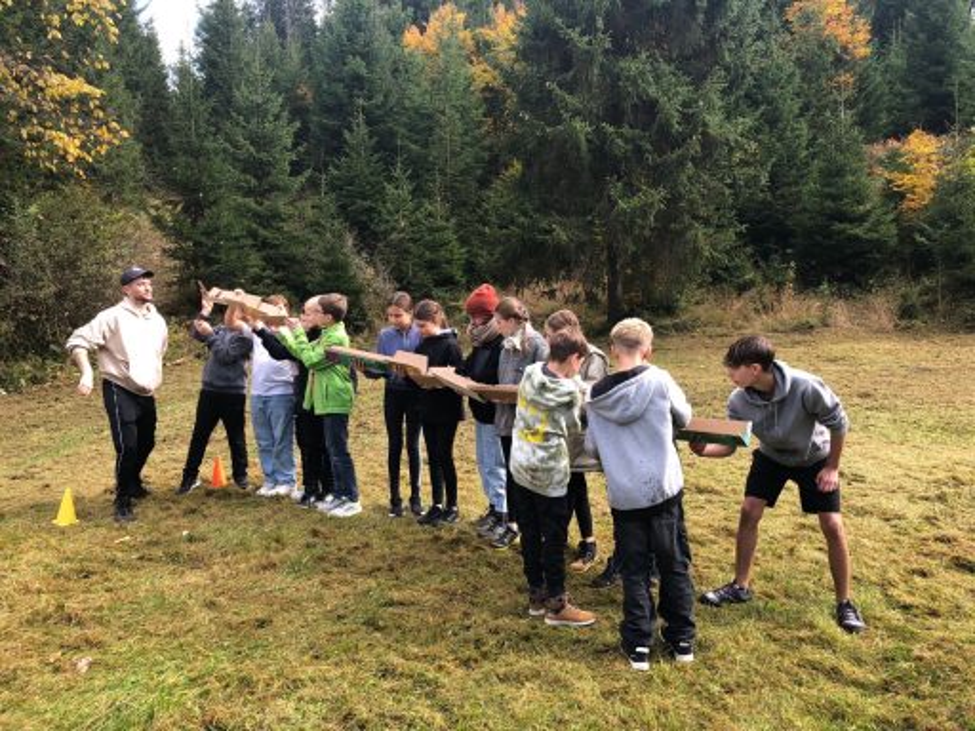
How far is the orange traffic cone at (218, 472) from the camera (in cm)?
736.5
